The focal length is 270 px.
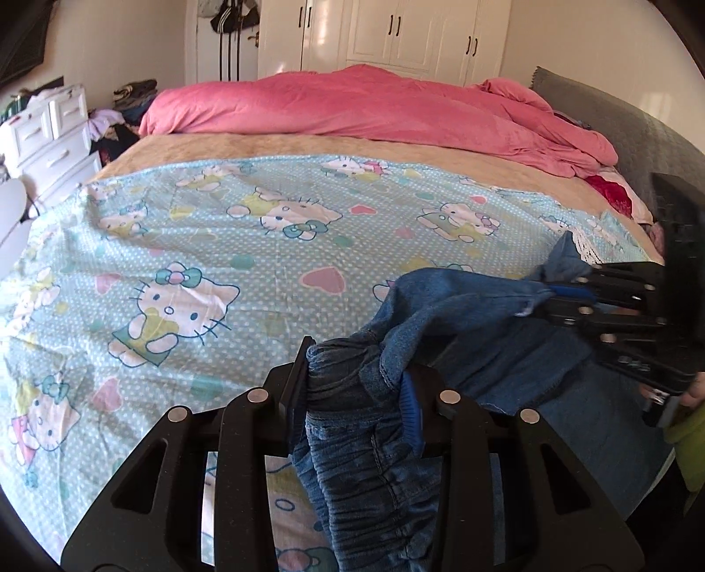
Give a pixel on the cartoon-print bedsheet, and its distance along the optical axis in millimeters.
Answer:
(220, 245), 247 millimeters

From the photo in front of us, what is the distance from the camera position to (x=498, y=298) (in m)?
0.139

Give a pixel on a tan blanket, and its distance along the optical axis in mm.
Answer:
[274, 145], 471 mm

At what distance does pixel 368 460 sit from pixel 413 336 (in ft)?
0.236

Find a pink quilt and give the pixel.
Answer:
(374, 105)

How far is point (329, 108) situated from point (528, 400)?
2.044ft

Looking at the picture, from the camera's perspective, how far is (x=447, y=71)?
1.932 metres

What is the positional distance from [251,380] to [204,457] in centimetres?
10.5

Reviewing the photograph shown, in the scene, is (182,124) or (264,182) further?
(182,124)

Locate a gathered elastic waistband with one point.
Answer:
(352, 366)

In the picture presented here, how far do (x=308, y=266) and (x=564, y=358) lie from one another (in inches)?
9.75

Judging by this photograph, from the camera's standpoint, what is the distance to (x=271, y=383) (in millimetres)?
84

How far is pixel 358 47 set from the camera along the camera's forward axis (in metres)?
1.756

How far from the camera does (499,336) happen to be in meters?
0.180

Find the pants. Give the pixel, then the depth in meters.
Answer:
(462, 316), 0.128 meters

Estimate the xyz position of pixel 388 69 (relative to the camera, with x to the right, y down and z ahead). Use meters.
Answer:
(0.335, -1.958, 1.933)

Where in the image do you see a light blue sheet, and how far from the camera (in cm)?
[264, 273], 22.9 cm

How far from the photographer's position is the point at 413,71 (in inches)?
76.52

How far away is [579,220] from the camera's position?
0.428 metres

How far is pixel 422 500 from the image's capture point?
0.102 metres

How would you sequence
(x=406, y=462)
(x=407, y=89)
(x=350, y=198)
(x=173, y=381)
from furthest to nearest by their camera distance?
1. (x=407, y=89)
2. (x=350, y=198)
3. (x=173, y=381)
4. (x=406, y=462)

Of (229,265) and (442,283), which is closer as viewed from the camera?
(442,283)

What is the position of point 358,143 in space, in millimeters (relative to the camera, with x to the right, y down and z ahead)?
(13, -289, 519)
